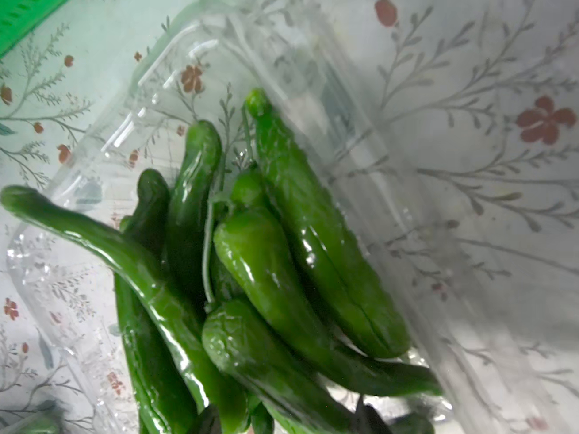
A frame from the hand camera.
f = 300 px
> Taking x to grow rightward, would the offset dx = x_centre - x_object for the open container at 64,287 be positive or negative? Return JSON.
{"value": "positive"}
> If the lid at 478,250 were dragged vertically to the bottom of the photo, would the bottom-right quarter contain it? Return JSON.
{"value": "yes"}
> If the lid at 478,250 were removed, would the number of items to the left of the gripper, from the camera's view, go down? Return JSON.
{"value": "no"}
